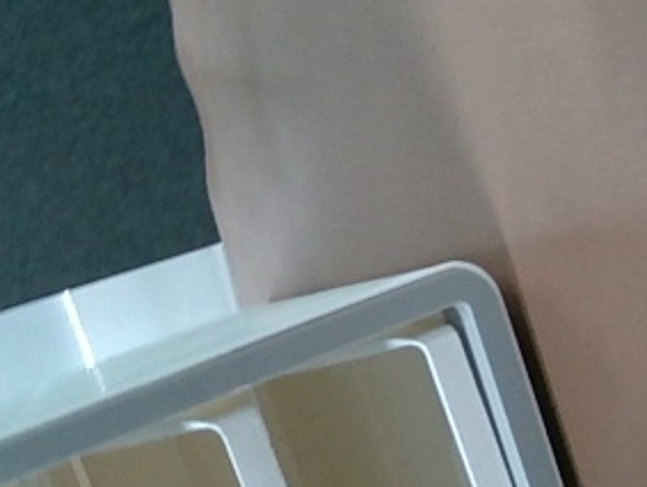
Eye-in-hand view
the spot at (460, 110)/the spot at (250, 174) farther from lens ... The spot at (250, 174).
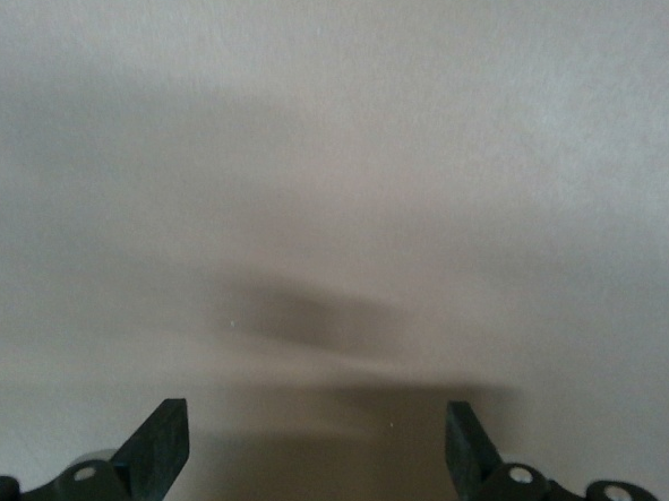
the spot at (149, 49)/the spot at (521, 392) farther from lens ... The spot at (521, 392).
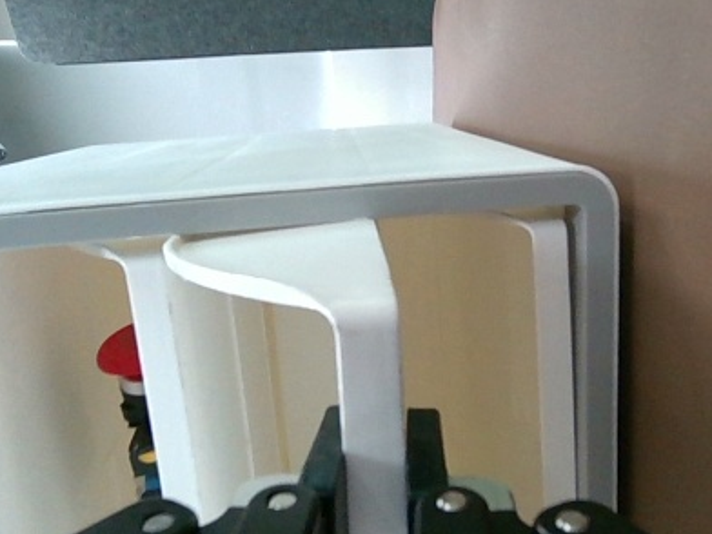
the spot at (46, 358)/the spot at (200, 247) farther from lens ... The spot at (46, 358).
